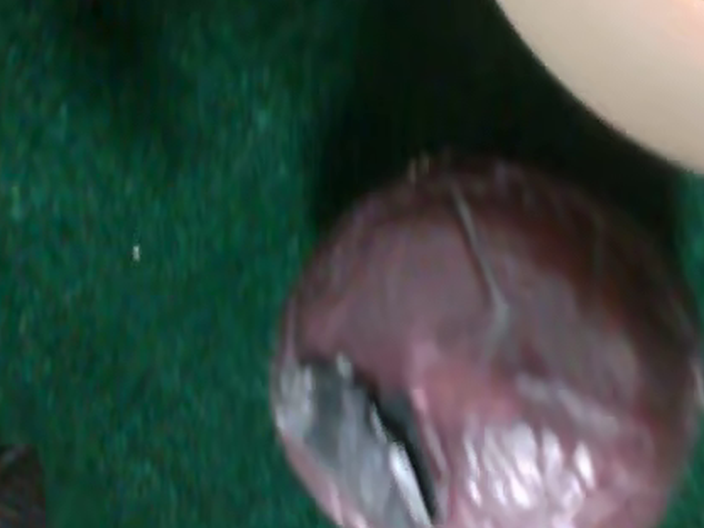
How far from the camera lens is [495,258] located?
138mm

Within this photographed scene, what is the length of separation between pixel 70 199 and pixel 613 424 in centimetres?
12.4

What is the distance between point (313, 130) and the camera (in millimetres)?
185

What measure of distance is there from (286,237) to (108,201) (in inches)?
1.49

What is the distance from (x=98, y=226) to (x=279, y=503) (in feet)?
0.229

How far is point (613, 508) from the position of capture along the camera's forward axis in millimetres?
136

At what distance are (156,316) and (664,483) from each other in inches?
4.51

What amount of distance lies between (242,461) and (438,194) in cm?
10.0

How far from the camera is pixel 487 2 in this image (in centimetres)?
16.6

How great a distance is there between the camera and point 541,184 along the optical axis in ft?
0.477

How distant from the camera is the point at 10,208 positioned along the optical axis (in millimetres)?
217

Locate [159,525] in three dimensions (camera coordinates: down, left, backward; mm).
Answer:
(59, 43, -239)

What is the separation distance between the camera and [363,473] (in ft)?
0.473

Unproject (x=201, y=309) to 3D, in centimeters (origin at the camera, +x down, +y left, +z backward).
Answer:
(0.9, 3.0, -21.0)

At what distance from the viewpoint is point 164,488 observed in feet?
0.767

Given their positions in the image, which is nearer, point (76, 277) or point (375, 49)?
point (375, 49)

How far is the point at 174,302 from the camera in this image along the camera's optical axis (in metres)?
0.212

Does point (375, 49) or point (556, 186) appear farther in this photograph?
point (375, 49)

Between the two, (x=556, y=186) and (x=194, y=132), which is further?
(x=194, y=132)

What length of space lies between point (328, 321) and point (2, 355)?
0.116 meters

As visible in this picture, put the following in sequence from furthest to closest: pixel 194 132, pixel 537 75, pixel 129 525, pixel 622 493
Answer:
pixel 129 525 → pixel 194 132 → pixel 537 75 → pixel 622 493

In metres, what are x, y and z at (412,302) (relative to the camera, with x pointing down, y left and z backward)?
(0.005, -0.008, -0.139)

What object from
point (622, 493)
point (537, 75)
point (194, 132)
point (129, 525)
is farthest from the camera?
point (129, 525)
